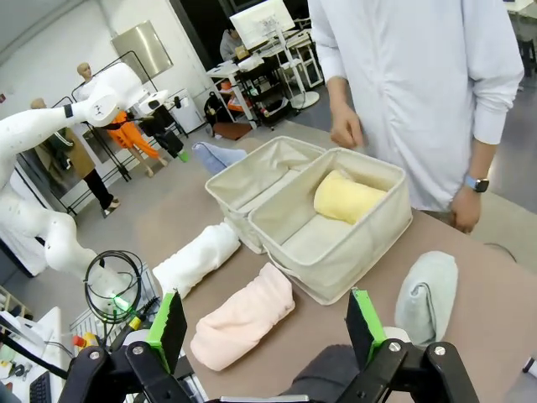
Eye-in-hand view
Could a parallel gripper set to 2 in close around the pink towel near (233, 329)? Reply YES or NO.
NO
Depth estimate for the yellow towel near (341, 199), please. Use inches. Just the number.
25.4
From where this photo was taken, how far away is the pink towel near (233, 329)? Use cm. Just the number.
53.2
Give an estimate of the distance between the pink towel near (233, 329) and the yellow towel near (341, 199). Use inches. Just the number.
13.8
